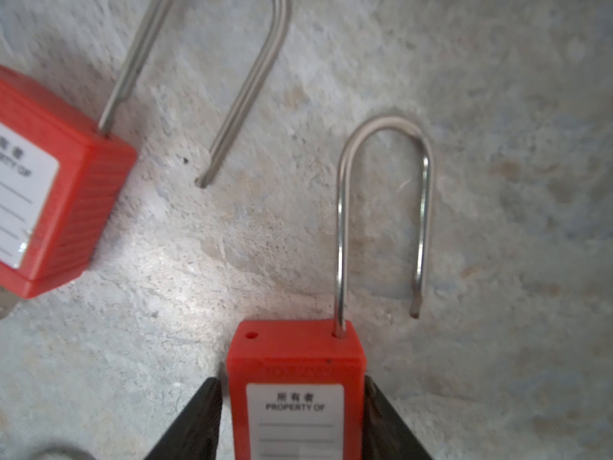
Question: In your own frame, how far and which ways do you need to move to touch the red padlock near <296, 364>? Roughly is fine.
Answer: 1 cm to the right, 3 cm up and 1 cm back in the hand's frame.

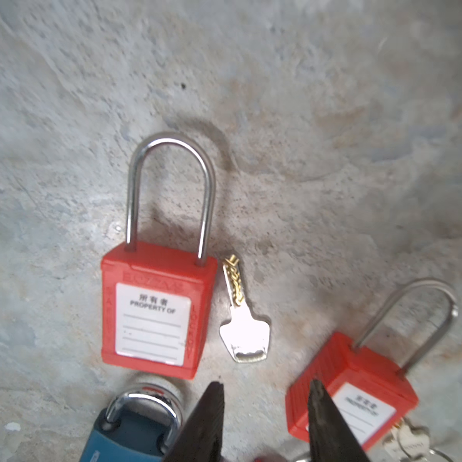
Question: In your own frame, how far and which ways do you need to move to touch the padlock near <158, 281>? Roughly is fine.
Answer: 3 cm to the left, 4 cm up and 2 cm forward in the hand's frame.

